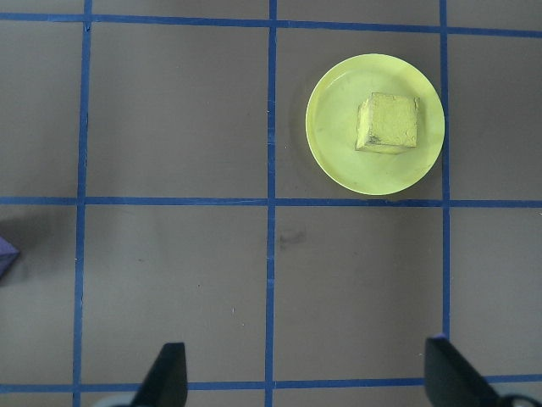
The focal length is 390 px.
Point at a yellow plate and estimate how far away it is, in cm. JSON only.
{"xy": [367, 173], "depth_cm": 52.1}
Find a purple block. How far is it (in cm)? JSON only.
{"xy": [8, 252], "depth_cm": 47.5}
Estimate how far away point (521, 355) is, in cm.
53.3
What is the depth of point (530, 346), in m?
0.535
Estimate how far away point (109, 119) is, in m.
0.504
